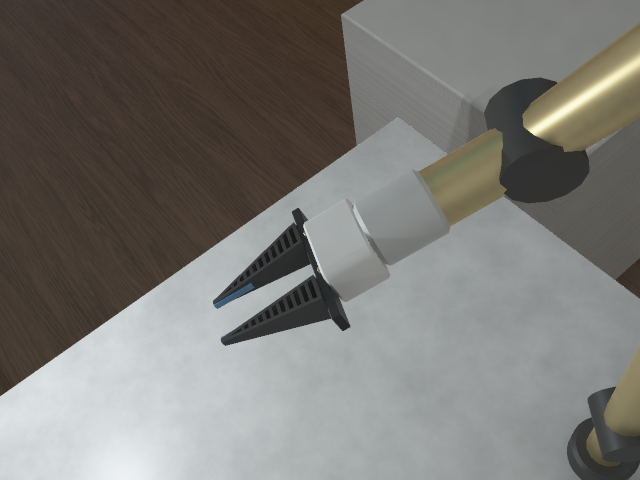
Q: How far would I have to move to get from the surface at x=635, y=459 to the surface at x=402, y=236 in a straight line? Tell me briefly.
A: My estimate is 15.8 inches.
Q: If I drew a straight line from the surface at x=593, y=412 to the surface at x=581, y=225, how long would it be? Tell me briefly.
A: It's about 27.6 inches.
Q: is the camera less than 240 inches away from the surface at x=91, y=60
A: Yes.
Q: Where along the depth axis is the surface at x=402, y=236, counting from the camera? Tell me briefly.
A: Looks like 16.2 inches.
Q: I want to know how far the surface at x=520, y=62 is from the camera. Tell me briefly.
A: Estimated at 47.2 inches.
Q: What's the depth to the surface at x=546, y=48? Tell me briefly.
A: Its depth is about 47.6 inches.
